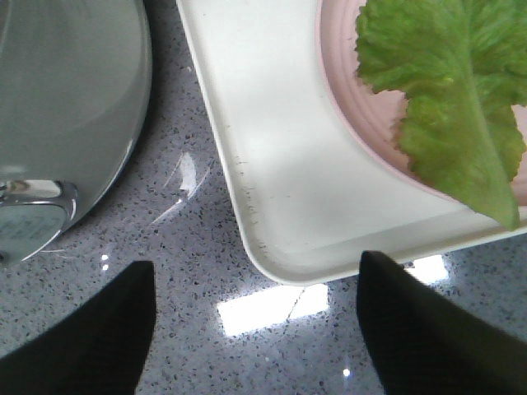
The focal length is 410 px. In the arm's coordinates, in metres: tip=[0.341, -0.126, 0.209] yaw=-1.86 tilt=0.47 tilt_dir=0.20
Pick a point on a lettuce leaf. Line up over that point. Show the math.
Lettuce leaf: at (454, 53)
Spot straight below the gripper: (299, 236)
Error right in the picture ≈ 0.084 m
Error up in the picture ≈ 0.101 m
Picture right, in the arm's axes = (cos(yaw), sin(yaw)) = (cos(-1.86), sin(-1.86)) = (-0.285, -0.958)
Picture up, in the arm's axes = (-sin(yaw), cos(yaw)) = (0.958, -0.285)
Move = error right * picture right + error up * picture up = 0.084 * (-0.285, -0.958) + 0.101 * (0.958, -0.285) = (0.073, -0.109) m
New position = tip + move = (0.341, -0.126) + (0.073, -0.109) = (0.414, -0.235) m
Distance to move = sqrt(0.073^2 + (-0.109)^2) = 0.131 m
Already lined up (within 0.02 m)? 0.131 >= 0.02, so no
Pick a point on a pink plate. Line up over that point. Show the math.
Pink plate: at (372, 115)
Spot straight below the gripper: (299, 236)
Error right in the picture ≈ 0.043 m
Error up in the picture ≈ 0.073 m
Picture right, in the arm's axes = (cos(yaw), sin(yaw)) = (cos(-1.86), sin(-1.86)) = (-0.285, -0.958)
Picture up, in the arm's axes = (-sin(yaw), cos(yaw)) = (0.958, -0.285)
Move = error right * picture right + error up * picture up = 0.043 * (-0.285, -0.958) + 0.073 * (0.958, -0.285) = (0.058, -0.062) m
New position = tip + move = (0.341, -0.126) + (0.058, -0.062) = (0.399, -0.188) m
Distance to move = sqrt(0.058^2 + (-0.062)^2) = 0.085 m
Already lined up (within 0.02 m)? 0.085 >= 0.02, so no
